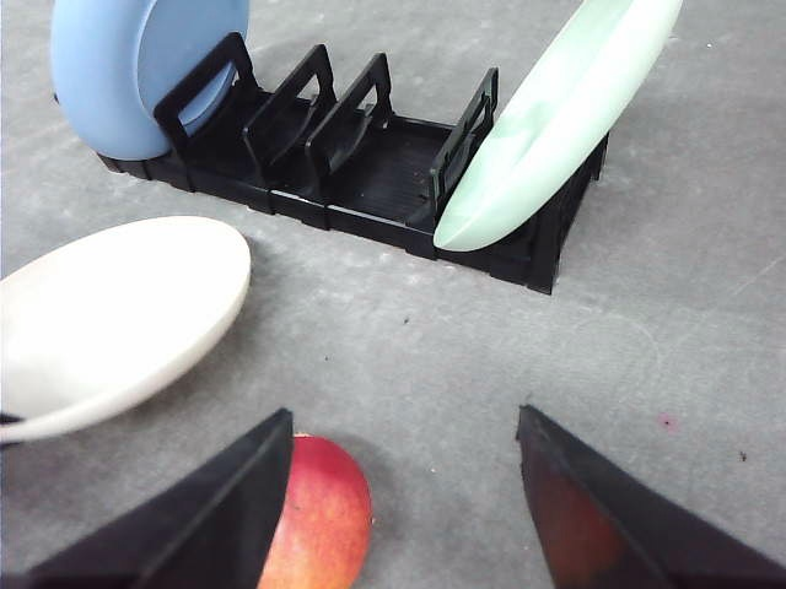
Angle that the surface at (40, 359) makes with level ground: 20°
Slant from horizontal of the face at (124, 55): 86°
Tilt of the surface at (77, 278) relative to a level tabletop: 28°
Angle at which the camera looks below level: 53°
